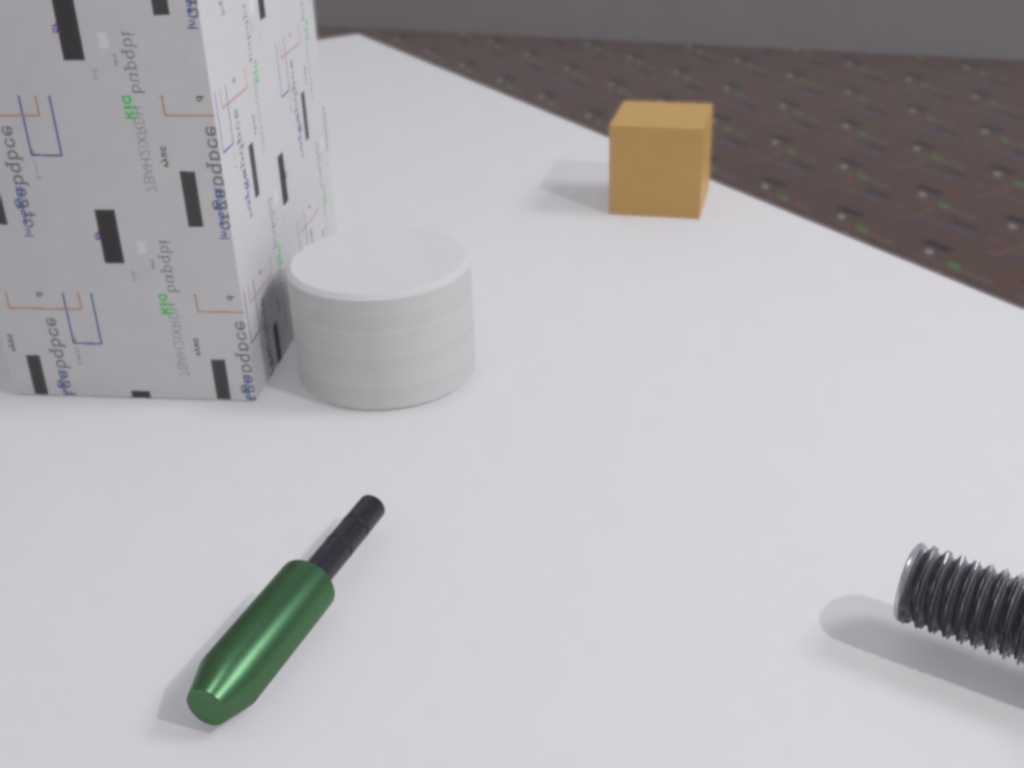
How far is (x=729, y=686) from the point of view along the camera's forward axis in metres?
0.220

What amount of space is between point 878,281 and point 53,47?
0.246 metres

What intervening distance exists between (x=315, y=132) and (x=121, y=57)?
0.095 metres

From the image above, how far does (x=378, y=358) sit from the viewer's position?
1.004ft

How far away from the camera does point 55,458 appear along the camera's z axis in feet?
0.980

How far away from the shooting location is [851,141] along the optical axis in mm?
2656

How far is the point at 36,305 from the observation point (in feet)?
1.031

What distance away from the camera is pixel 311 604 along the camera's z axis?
0.231 meters

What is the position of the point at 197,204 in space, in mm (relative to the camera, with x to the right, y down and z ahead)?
(-77, -44, 296)

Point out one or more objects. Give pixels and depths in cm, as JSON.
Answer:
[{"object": "plug", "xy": [276, 622], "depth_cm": 22.3}]

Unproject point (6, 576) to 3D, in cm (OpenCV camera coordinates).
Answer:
(-10.7, 4.1, 25.6)

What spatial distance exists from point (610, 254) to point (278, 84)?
5.01 inches

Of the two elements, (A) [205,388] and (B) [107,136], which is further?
(A) [205,388]

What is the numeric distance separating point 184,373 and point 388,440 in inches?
2.39

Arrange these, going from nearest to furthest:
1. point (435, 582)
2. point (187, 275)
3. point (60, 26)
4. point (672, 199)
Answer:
point (435, 582) → point (60, 26) → point (187, 275) → point (672, 199)

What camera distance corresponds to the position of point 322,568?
0.241 meters

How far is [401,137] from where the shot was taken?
0.532 m

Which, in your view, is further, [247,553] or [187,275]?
[187,275]
